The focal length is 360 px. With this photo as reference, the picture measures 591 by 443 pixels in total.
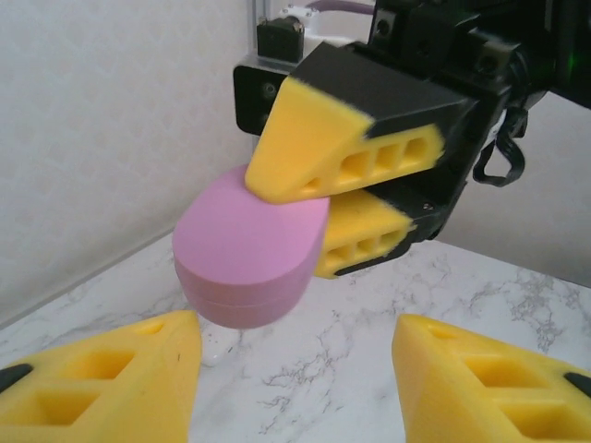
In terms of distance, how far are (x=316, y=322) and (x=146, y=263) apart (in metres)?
0.300

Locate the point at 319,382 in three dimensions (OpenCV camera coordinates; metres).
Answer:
(0.030, 0.185, 0.413)

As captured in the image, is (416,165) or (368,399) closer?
(416,165)

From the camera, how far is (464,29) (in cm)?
12.7

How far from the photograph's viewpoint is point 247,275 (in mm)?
94

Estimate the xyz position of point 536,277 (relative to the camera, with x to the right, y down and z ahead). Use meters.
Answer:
(0.399, 0.091, 0.585)

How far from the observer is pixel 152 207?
66.8cm

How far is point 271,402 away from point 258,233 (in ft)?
1.142

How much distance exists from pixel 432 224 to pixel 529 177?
575mm

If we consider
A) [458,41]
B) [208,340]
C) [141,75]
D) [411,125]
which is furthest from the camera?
[141,75]

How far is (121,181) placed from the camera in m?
0.591

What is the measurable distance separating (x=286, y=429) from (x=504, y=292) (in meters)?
0.395

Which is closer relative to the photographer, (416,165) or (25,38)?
(416,165)

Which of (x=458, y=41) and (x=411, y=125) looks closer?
(x=411, y=125)

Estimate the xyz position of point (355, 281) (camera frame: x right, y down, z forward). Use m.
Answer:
(0.098, 0.094, 0.569)

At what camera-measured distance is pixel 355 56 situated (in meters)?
0.118

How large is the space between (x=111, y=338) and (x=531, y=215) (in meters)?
0.727

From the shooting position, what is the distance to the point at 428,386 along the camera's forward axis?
0.074m

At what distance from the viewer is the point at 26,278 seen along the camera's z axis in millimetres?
508

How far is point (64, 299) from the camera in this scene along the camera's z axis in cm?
51.9

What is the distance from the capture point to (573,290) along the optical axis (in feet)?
1.836

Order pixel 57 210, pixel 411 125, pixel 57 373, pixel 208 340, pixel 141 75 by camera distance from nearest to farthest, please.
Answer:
pixel 57 373 → pixel 411 125 → pixel 208 340 → pixel 57 210 → pixel 141 75

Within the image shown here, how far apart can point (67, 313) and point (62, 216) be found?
0.139 meters
